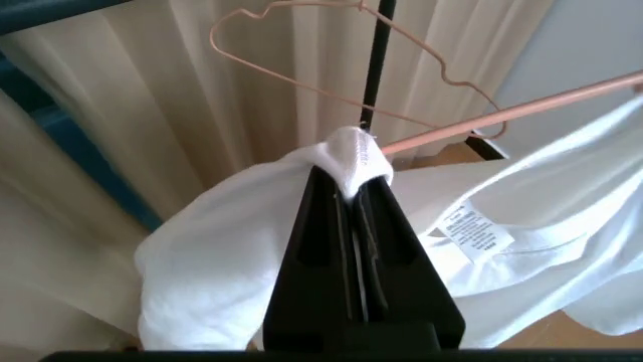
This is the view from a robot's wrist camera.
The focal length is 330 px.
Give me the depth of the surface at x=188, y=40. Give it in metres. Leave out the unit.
0.50

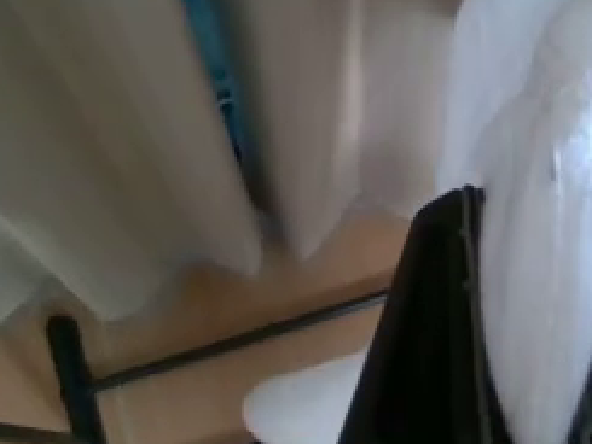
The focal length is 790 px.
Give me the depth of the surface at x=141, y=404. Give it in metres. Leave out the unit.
1.26

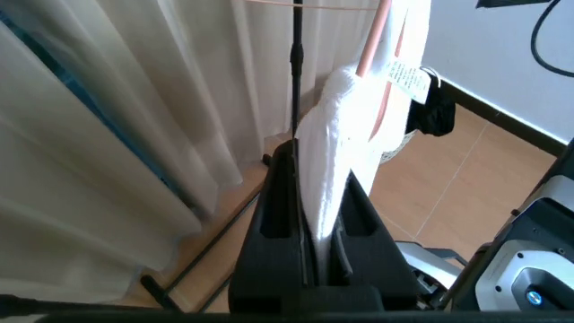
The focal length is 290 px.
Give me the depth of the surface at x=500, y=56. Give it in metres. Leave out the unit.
1.38

